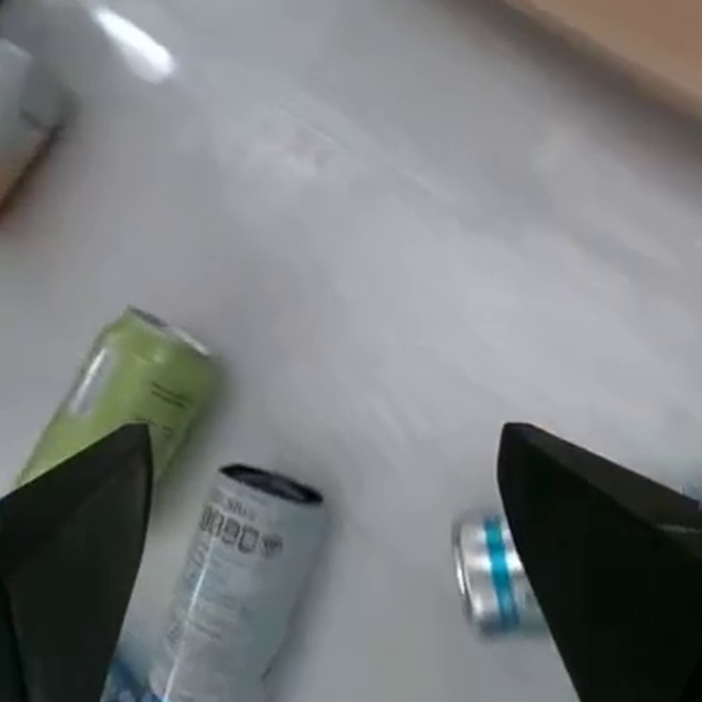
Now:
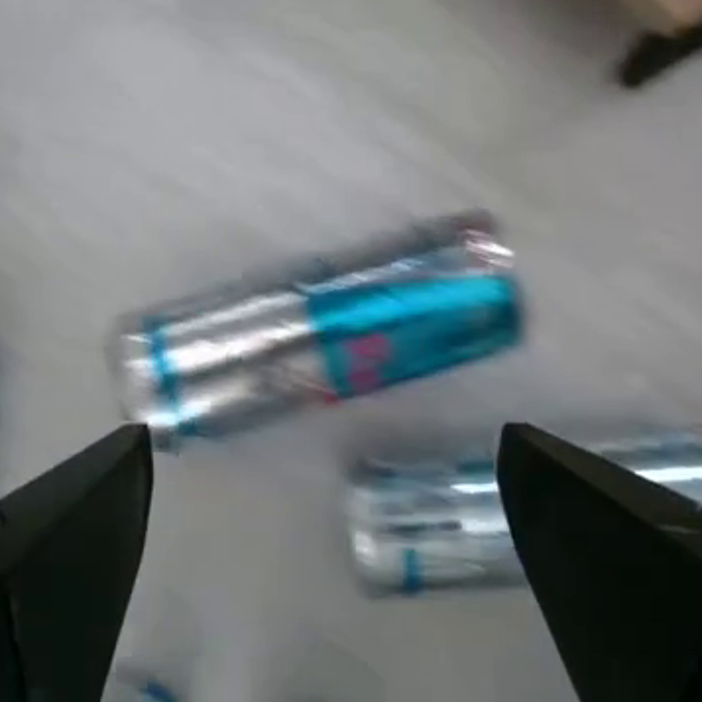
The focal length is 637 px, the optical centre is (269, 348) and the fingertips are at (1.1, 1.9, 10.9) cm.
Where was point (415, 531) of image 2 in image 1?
out of view
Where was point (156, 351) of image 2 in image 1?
[496, 547]
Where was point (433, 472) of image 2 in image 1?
out of view
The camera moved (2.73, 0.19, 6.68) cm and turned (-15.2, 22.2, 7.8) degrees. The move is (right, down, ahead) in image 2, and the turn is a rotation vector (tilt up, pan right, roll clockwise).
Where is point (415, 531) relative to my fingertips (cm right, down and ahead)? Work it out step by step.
In image 1: out of view, so can't triangulate
Depth by eye ≈ 21.5 cm
Right of the camera = (x - centre x) * depth / focal length = (415 - 269) * 21.5 / 637 = 4.9 cm
Down from the camera = (y - centre y) * depth / focal length = (531 - 348) * 21.5 / 637 = 6.2 cm
Offset = (right, down, depth) - fingertips = (4.9, 6.2, 21.5) - (1.1, 1.9, 10.9) = (3.8, 4.3, 10.6) cm
Between the fingers? no
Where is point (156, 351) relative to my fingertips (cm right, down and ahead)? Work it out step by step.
In image 1: (496, 547)
Lens distortion: small
Corrected for the turn = (496, 547) rotated by (15.2, -22.2, -7.8) degrees = (247, 351)
Parallax in x = 247 - 156 = 91 px
Pixels from centre = 247 - 269 = -22 px
Depth = (focal length * move right - pixels from centre * move ahead) / parallax = (637 * 2.73 - (-22) * 6.68) / 91 = (1739.01 - (-146.96)) / 91 = 1885.97 / 91 = 20.7 cm
Right of the camera = (x - centre x) * depth / focal length = (156 - 269) * 20.7 / 637 = -3.7 cm
Down from the camera = (y - centre y) * depth / focal length = (351 - 348) * 20.7 / 637 = 0.1 cm
Offset = (right, down, depth) - fingertips = (-3.7, 0.1, 20.7) - (1.1, 1.9, 10.9) = (-4.8, -1.8, 9.8) cm
Between the fingers? no
